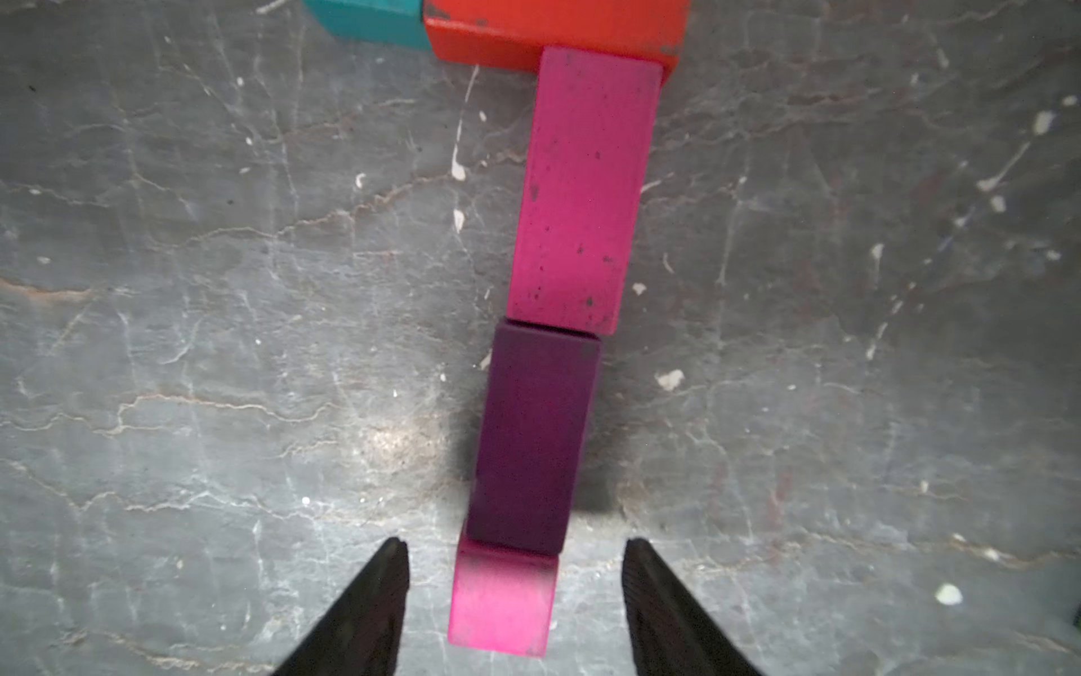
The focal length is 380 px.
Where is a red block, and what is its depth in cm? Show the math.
Pixel: (555, 30)
Opposite edges: (430, 41), (682, 41)
Apparent size = 682 - 430 = 252 px
Real size: about 5.9 cm
Distance from the camera = focal length * real size / apparent size = 380 * 5.9 / 252 = 8.9 cm
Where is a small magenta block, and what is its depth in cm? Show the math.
Pixel: (504, 603)
Opposite edges: (452, 590), (553, 605)
Apparent size = sqrt((553 - 452)^2 + (605 - 590)^2) = 102 px
Real size: about 2.9 cm
Distance from the camera = focal length * real size / apparent size = 380 * 2.9 / 102 = 10.8 cm
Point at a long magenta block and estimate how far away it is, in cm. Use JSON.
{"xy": [584, 187], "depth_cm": 9.2}
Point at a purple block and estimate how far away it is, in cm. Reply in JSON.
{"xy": [536, 445], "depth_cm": 10.3}
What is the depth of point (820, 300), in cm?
10.8
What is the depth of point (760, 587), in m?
0.123
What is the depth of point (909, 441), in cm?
11.3
